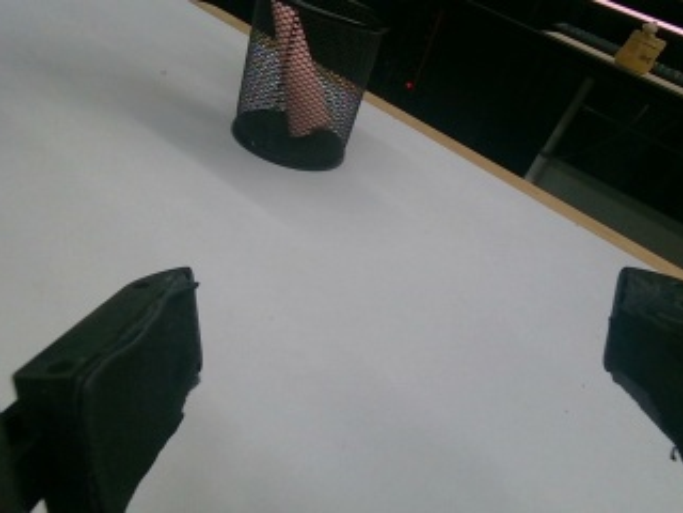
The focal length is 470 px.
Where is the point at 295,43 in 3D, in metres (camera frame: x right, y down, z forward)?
(-0.026, -0.123, 0.270)

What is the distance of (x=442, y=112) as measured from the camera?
1763 mm

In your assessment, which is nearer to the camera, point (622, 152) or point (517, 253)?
point (517, 253)

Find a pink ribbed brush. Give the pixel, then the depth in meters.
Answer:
(291, 73), 0.280 meters

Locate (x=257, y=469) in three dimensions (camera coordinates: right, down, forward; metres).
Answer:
(-0.026, 0.067, 0.148)

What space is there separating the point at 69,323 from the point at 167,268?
0.151ft

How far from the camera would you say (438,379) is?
20.2 centimetres

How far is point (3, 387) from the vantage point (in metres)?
0.145

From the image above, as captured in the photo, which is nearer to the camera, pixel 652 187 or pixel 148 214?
pixel 148 214

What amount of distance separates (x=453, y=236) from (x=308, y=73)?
0.139m

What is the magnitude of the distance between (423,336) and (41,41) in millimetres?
348

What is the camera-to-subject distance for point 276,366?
0.182 meters

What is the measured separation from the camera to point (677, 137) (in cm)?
139.5

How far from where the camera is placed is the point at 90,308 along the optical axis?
0.175m

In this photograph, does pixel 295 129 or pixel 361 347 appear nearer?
pixel 361 347

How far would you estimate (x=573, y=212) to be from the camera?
1.550ft

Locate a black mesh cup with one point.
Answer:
[340,99]

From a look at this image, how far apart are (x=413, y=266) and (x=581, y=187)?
156.8 cm

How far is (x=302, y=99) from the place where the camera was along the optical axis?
289 millimetres
